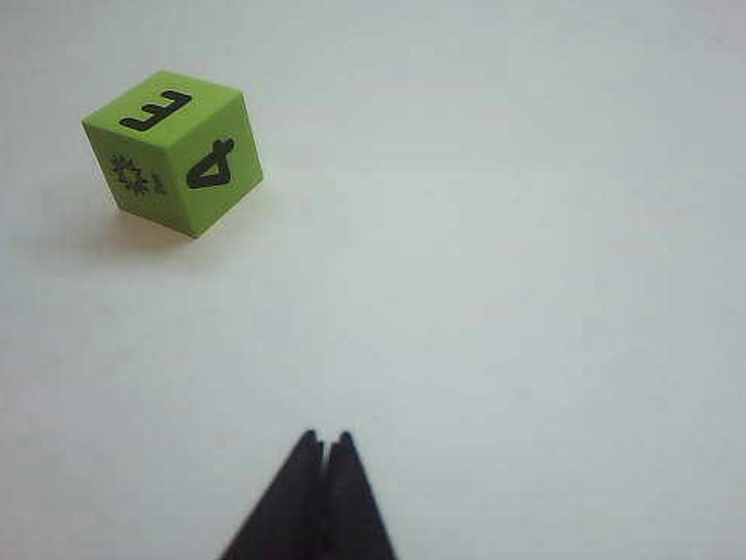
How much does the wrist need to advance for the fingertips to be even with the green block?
About 7.6 inches.
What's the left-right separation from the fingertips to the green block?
Left: 3.4 inches.
